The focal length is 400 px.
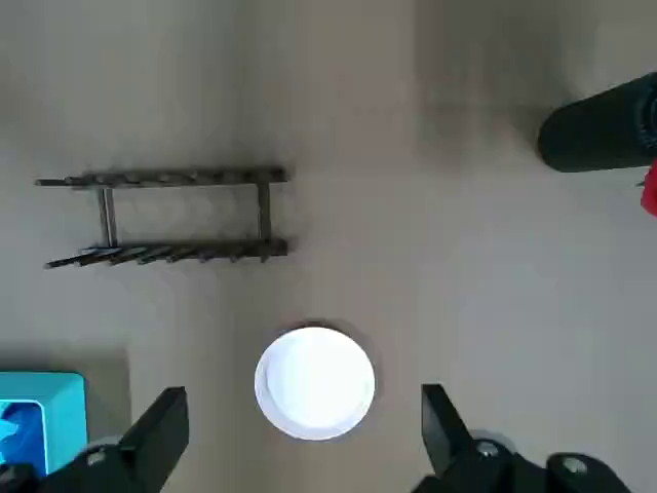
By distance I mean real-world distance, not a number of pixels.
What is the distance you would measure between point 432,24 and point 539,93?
0.598ft

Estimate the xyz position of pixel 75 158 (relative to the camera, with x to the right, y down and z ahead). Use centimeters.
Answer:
(-37.5, -13.2, 58.1)

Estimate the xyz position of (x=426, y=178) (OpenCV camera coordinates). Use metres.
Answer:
(0.142, -0.103, 0.583)

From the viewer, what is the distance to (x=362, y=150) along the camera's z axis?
0.578 metres

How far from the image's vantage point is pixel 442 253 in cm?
59.8

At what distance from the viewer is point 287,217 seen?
591 mm

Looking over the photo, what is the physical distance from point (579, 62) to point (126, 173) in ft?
2.205

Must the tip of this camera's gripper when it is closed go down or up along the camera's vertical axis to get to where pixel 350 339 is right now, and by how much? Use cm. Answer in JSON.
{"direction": "down", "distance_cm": 8.5}

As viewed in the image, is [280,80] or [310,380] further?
[310,380]

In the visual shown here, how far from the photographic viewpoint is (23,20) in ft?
1.823

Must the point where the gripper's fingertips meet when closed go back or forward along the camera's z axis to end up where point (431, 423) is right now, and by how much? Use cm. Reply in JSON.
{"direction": "back", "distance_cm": 3.4}

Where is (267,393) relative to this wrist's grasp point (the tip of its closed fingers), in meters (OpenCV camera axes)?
(-0.090, 0.175, 0.470)

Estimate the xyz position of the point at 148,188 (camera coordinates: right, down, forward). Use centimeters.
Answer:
(-26.9, -8.9, 58.6)

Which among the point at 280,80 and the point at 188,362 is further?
the point at 188,362

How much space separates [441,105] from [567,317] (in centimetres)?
37.7

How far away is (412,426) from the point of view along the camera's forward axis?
2.086 ft

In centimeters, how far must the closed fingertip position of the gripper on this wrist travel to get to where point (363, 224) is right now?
45.0

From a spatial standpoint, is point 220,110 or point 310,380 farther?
point 310,380

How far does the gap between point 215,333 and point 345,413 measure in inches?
9.53

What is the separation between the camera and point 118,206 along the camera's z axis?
590 millimetres

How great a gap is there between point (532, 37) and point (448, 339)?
45.4 cm

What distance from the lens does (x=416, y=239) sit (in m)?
0.595

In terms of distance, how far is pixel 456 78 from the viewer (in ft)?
1.849

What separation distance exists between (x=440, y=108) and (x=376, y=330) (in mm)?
342

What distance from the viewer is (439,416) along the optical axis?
0.373 feet
